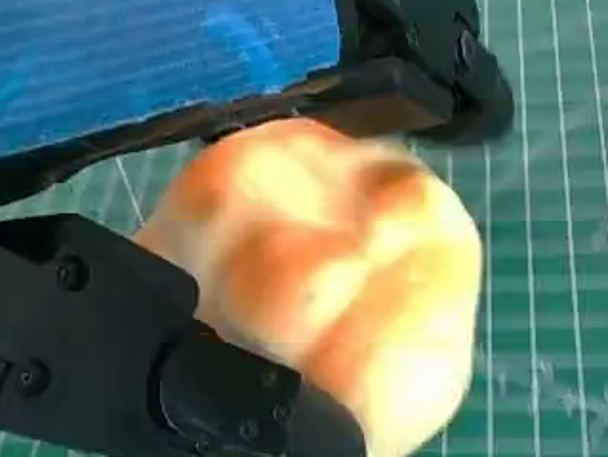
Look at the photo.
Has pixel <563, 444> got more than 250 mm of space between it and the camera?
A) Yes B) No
B
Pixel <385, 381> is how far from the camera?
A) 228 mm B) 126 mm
B
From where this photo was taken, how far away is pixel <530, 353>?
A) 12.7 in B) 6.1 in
B
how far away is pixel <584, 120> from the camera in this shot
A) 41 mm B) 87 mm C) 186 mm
C
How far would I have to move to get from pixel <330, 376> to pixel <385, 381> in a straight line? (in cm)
1.0 cm
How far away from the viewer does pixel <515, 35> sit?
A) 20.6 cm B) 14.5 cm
A
